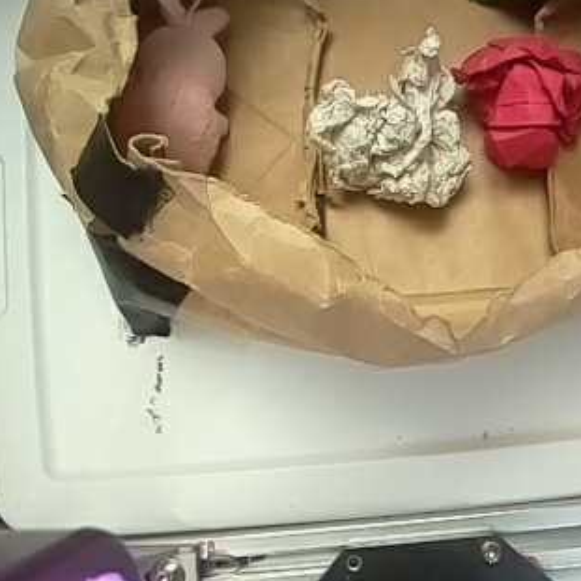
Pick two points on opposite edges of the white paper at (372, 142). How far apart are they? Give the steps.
True size ≈ 6.1 cm
Opposite edges: (323, 162), (455, 109)
Size in pixels = √((455 - 323)² + (162 - 109)²) = 142 px
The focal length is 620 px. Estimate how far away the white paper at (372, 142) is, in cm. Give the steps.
Depth = focal length · true size / size in pixels = 620 · 6.1 / 142 = 26.6 cm
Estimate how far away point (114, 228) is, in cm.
18.2
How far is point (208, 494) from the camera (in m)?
0.282
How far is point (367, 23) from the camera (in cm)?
29.6
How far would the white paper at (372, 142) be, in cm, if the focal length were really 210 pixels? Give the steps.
Depth = focal length · true size / size in pixels = 210 · 6.1 / 142 = 9.0 cm
